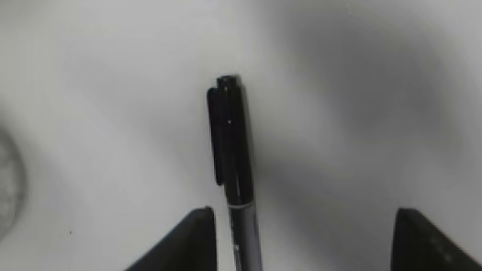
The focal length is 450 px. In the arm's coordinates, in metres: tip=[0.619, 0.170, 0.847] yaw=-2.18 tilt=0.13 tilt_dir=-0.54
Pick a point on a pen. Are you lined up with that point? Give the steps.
Pen: at (233, 174)
Where the gripper would land: (302, 158)
Gap right in the image ≈ -0.027 m
Gap up in the image ≈ -0.003 m
Image right, in the arm's axes = (cos(yaw), sin(yaw)) = (cos(-2.18), sin(-2.18)) = (-0.572, -0.820)
Image up, in the arm's axes = (-sin(yaw), cos(yaw)) = (0.820, -0.572)
Move = gap right × image right + gap up × image up = -0.027 × (-0.572, -0.820) + (-0.003) × (0.820, -0.572) = (0.013, 0.024) m
Goal = tip + move = (0.619, 0.170) + (0.013, 0.024) = (0.632, 0.194) m
Length of the move = √(0.013² + 0.024²) = 0.027 m
Lined up (within 0.02 m)? 0.027 ≥ 0.02, so no
